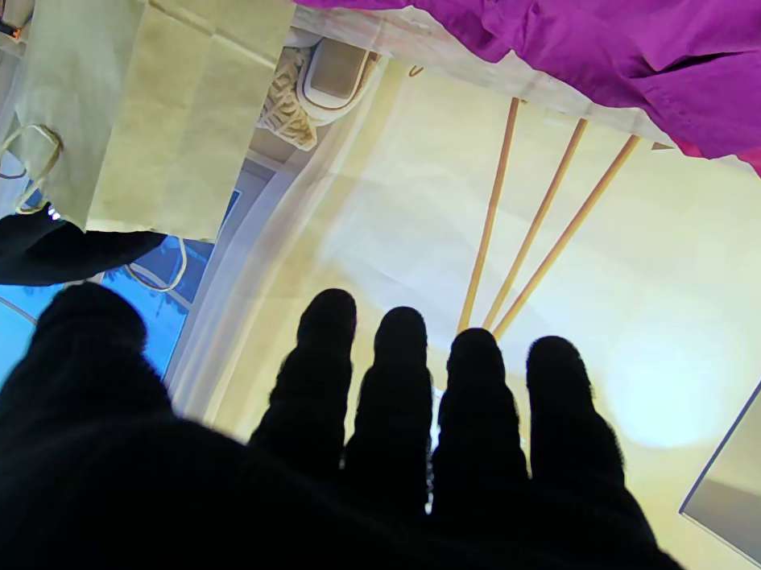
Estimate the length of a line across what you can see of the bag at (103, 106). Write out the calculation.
Physical span ≈ 20.8 cm
Endpoints: (20, 99), (256, 121)
Span in the image = √((256 - 20)² + (121 - 99)²) = 237 px
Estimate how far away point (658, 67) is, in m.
0.289
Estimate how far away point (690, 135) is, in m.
0.340
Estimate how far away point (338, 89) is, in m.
0.710
